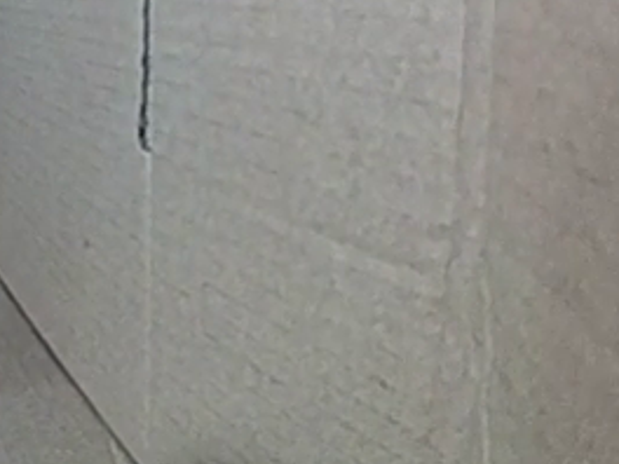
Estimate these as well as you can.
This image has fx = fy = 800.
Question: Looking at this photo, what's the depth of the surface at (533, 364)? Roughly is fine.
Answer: The surface at (533, 364) sits about 0.07 m away.

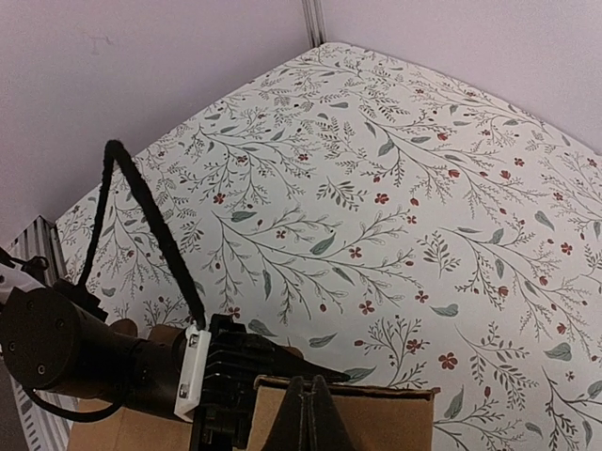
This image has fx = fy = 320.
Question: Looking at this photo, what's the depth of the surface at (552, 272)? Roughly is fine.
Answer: The surface at (552, 272) sits about 0.27 m away.

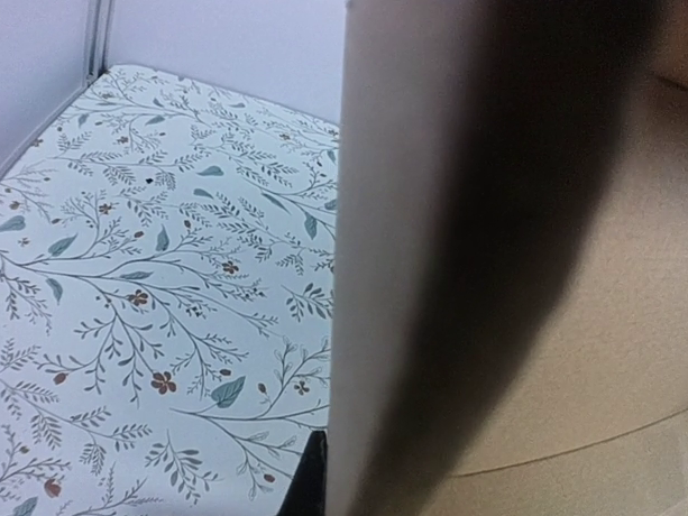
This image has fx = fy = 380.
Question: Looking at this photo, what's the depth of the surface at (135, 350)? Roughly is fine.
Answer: The surface at (135, 350) sits about 0.26 m away.

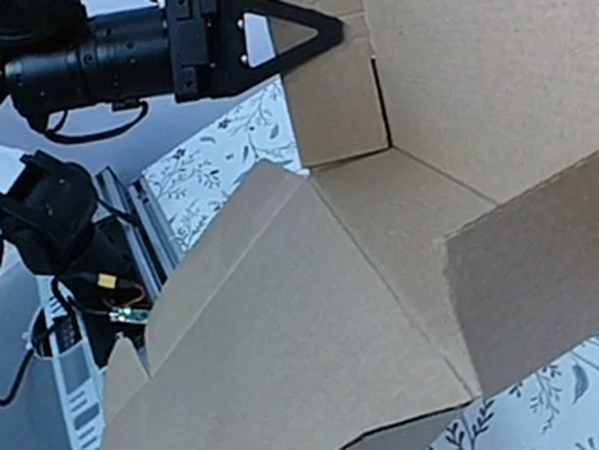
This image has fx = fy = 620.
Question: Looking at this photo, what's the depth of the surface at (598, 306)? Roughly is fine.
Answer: The surface at (598, 306) sits about 0.16 m away.

